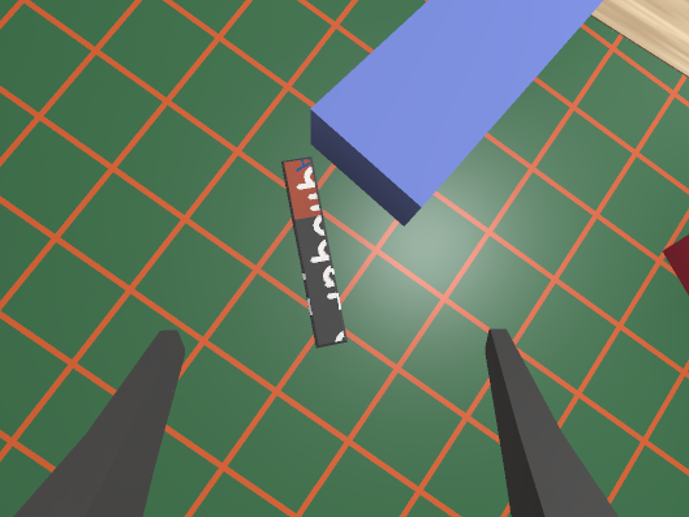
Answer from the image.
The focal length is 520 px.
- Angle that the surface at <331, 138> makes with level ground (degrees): 90°
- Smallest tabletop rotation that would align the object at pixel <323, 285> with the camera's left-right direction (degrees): 79°
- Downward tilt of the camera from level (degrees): 81°
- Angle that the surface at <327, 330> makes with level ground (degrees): 0°
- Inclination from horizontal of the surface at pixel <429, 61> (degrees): 11°
